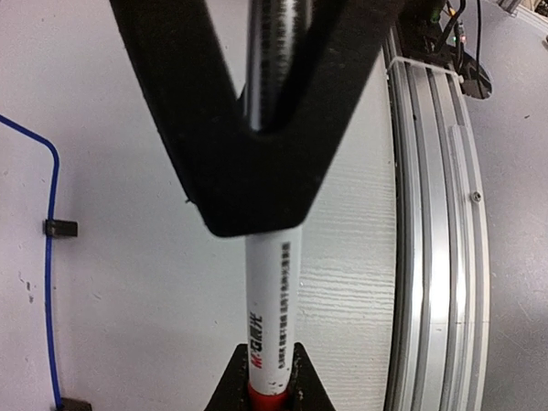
1. How far do you reckon the point at 133,163 is from the point at 279,341? Give it in inches.
approximately 9.9 inches
2. Need depth of the point at 181,239 from the camera. Give it in inches.
approximately 9.8 inches
3. Tell me how far it is between the point at 386,233 and the point at 181,239. Give it in inches.
approximately 6.9 inches
4. Give me the depth of the point at 485,219. Give it in inches.
approximately 10.3 inches
5. What's the camera depth reading for the point at 490,180? Give it in inches.
approximately 10.9 inches
6. Which is closest to the camera between the point at 410,74 and the point at 386,233?
the point at 386,233
